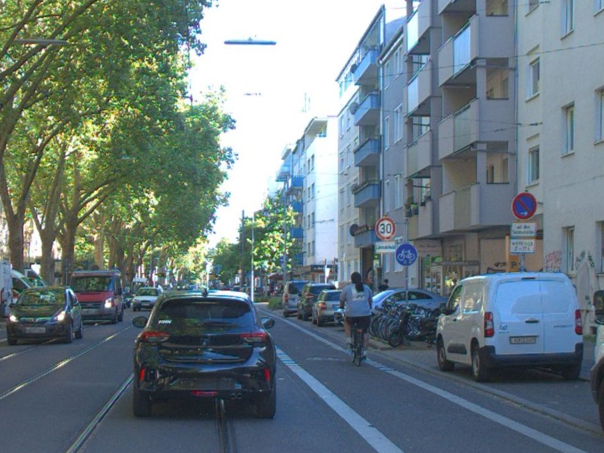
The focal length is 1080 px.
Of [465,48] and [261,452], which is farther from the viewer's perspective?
[465,48]

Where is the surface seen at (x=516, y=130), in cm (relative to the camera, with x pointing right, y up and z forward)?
(747, 318, 3825)

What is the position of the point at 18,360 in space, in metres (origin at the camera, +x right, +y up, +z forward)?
(-5.71, -2.57, 21.35)

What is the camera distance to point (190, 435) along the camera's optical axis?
430 inches

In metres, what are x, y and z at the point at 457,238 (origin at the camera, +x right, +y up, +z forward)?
(6.72, -0.50, 46.98)

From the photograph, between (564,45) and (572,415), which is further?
(564,45)

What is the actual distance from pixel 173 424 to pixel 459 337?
9.60 metres

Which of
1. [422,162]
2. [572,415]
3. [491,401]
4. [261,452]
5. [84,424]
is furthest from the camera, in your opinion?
[422,162]

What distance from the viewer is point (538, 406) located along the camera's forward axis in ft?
48.4

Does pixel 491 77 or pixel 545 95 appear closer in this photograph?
pixel 545 95

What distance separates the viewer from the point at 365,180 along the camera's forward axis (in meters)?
69.4

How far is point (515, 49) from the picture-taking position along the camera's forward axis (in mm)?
38448

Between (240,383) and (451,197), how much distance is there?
30.5 metres

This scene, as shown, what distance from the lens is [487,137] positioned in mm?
38224

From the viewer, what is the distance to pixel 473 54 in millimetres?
38483

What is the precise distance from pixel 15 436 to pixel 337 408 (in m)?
4.61

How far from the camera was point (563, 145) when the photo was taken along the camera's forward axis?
33005 millimetres

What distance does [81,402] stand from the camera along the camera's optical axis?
13664mm

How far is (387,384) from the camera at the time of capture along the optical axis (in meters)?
17.3

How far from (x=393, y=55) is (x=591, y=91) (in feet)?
104

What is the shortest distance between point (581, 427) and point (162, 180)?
6216cm

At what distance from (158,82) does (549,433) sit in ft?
152

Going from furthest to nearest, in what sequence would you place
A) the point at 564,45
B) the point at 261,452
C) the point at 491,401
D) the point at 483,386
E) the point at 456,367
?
the point at 564,45 → the point at 456,367 → the point at 483,386 → the point at 491,401 → the point at 261,452
